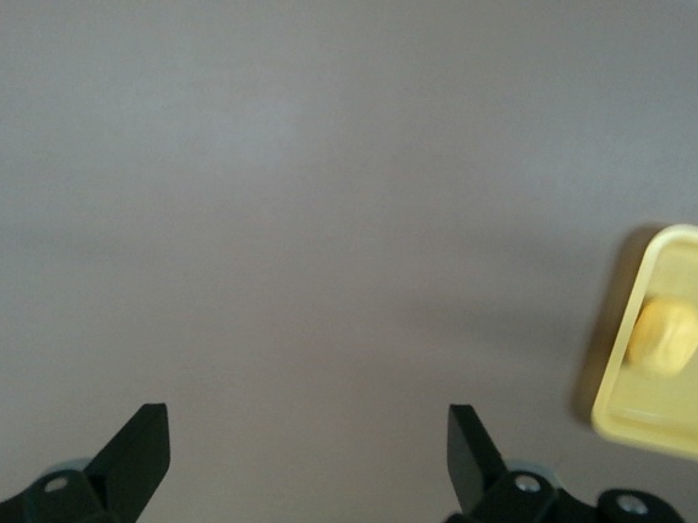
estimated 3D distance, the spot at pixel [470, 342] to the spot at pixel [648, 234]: 9 in.
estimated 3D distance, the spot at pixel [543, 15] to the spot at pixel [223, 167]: 16 in.
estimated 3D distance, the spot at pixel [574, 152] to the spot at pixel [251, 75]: 15 in.
